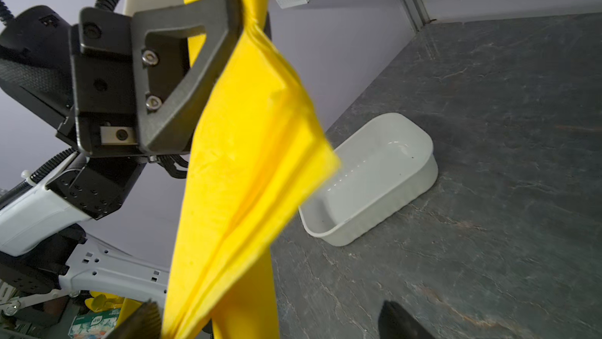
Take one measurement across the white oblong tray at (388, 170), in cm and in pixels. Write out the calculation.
Physical span ≈ 16.6 cm
Opposite edges: (341, 144), (389, 215)
Span in the image = √((389 - 341)² + (215 - 144)²) = 86 px
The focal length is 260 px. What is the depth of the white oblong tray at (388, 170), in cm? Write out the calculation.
Distance = focal length × physical span / span in the image = 260 × 16.6 / 86 = 50.2 cm
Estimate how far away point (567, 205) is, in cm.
29.2
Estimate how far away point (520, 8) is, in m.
0.488
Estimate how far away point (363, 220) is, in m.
0.421
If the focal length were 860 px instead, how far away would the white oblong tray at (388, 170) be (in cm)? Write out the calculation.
Distance = focal length × physical span / span in the image = 860 × 16.6 / 86 = 166.0 cm
